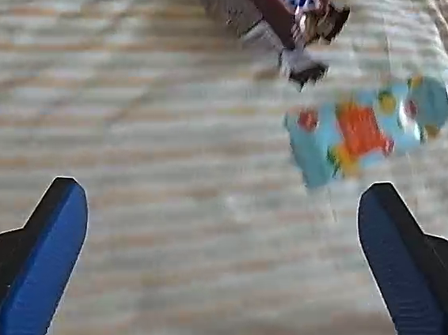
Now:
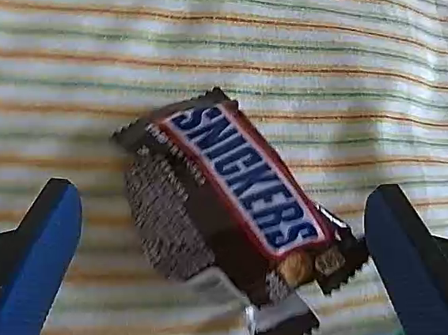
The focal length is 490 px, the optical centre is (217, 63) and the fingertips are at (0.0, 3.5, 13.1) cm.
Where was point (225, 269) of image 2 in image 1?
[267, 21]
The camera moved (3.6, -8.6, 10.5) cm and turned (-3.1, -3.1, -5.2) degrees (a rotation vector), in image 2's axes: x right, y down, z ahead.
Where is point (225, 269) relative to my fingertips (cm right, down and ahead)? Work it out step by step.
In image 1: (267, 21)
Lens distortion: large, but it has little effect on this depth
Without the rotation = (267, 21) rotated by (3.1, 3.1, 5.2) degrees = (299, 0)
Shift in y = 0 - 269 = -269 px
Pixels from centre = 0 - 63 = -63 px
Depth = (focal length * move down - pixels from centre * move ahead) / shift = (490 * (-8.6) - (-63) * 10.5) / (-269) = (-4214 - (-661.5)) / (-269) = -3552.5 / (-269) = 13.2 cm
Right of the camera: about 0.2 cm
Down from the camera: about 5.9 cm
Offset = (right, down, depth) - fingertips = (0.2, 5.9, 13.2) - (0.0, 3.5, 13.1) = (0.2, 2.4, 0.1) cm
Between the fingers? no
